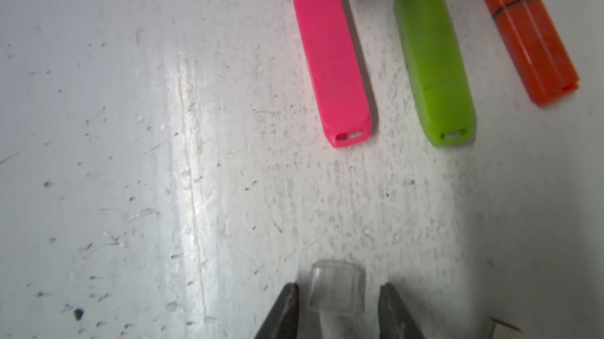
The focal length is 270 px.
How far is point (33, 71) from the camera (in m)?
0.10
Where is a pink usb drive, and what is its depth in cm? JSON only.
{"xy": [325, 33], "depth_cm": 9.8}
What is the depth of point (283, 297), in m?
0.09
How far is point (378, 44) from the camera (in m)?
0.11
